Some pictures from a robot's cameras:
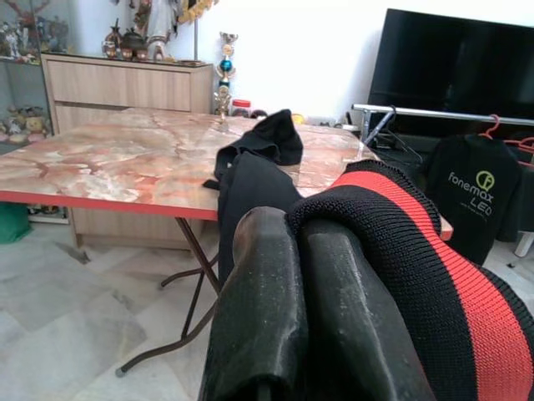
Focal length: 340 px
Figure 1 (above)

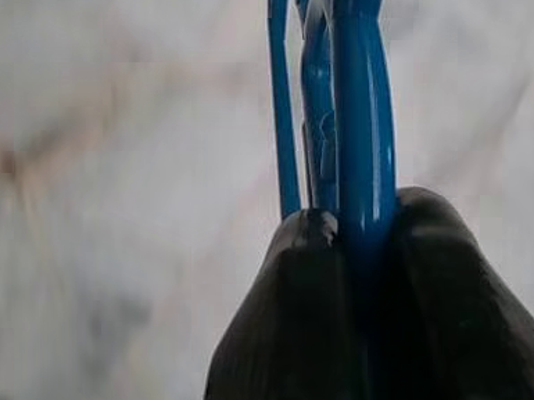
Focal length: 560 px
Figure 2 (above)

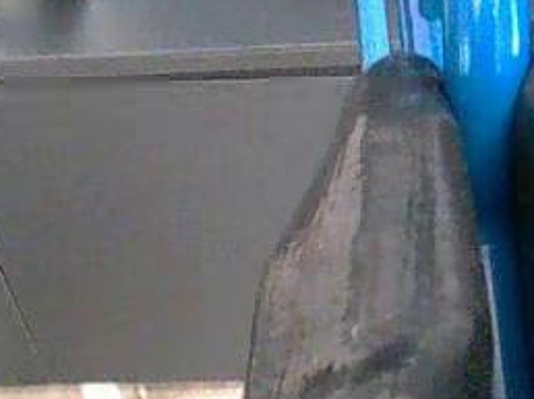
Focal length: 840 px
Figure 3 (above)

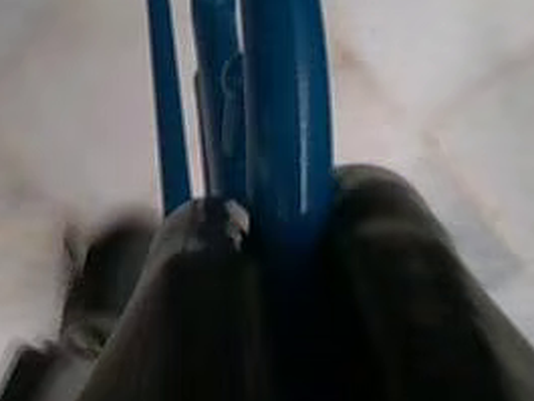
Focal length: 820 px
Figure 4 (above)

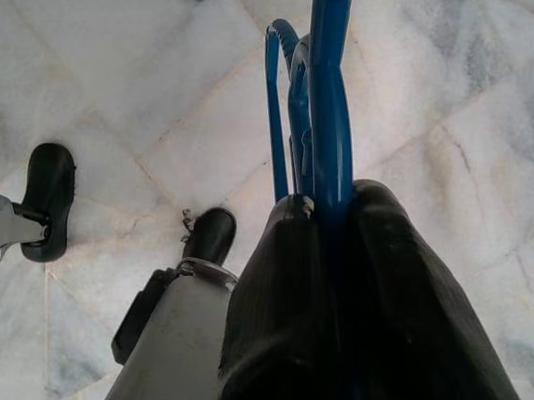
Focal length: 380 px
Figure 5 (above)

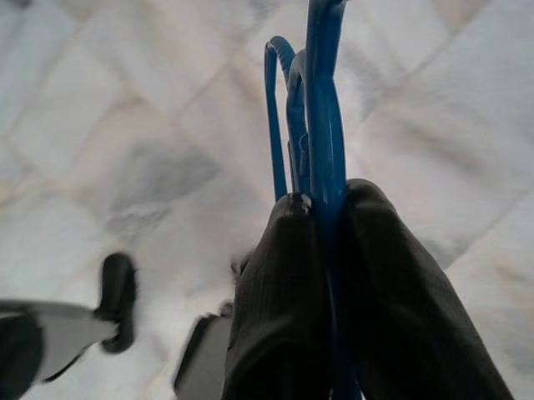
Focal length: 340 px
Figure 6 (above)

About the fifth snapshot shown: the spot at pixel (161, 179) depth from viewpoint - 631 mm
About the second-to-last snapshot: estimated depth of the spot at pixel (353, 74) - 632 mm
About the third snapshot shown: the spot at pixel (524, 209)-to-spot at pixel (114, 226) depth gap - 555 mm
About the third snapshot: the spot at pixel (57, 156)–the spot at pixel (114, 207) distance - 62 mm
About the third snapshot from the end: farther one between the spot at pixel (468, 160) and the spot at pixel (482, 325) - the spot at pixel (468, 160)
